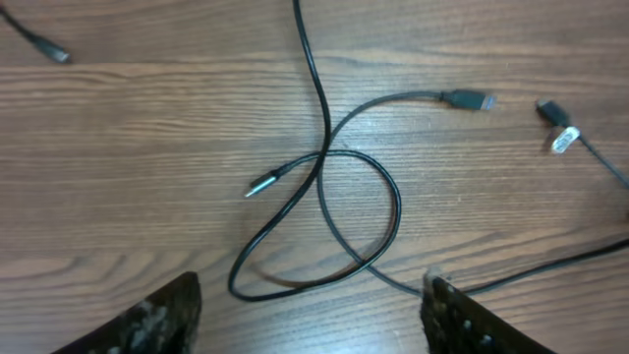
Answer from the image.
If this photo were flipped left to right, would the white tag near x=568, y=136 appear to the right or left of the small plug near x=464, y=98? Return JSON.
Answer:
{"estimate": "left"}
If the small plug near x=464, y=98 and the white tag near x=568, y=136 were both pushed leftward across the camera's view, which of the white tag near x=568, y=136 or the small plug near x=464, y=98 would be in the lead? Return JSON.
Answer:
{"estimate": "the small plug"}
